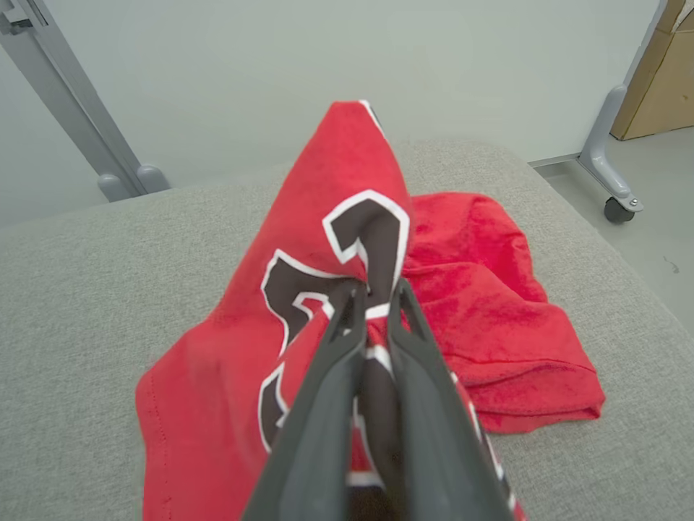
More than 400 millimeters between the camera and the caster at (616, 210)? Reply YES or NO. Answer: YES
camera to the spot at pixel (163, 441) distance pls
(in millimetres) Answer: 206 millimeters
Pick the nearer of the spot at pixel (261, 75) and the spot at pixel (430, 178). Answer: The spot at pixel (430, 178)
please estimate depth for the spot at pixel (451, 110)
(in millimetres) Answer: 675 millimeters
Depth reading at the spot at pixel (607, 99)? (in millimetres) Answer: 726 millimeters
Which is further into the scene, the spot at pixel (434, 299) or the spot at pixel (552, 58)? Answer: The spot at pixel (552, 58)
